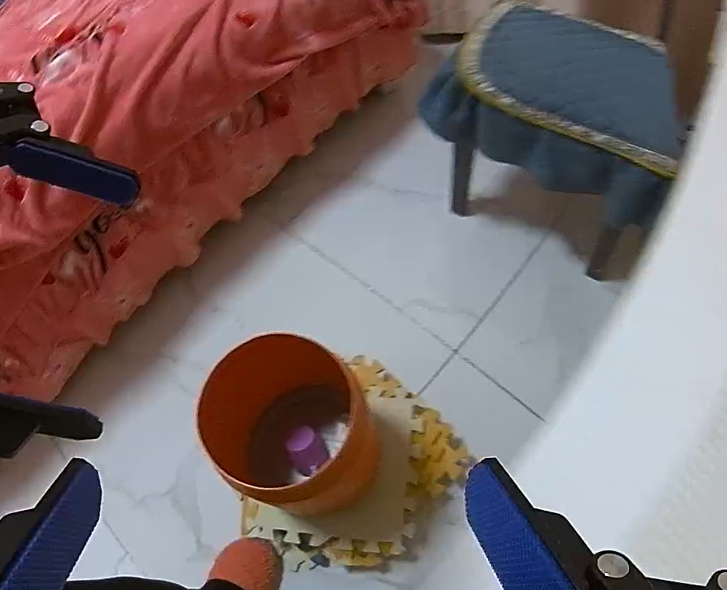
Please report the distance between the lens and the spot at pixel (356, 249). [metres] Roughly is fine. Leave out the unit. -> 1.11
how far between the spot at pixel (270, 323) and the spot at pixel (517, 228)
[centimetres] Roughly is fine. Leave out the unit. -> 62
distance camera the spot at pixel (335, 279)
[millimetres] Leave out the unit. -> 1081
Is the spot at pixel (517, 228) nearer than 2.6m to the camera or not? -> Yes
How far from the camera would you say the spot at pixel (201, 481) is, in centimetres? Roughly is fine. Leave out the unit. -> 87
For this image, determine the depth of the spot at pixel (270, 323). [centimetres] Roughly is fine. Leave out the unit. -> 104
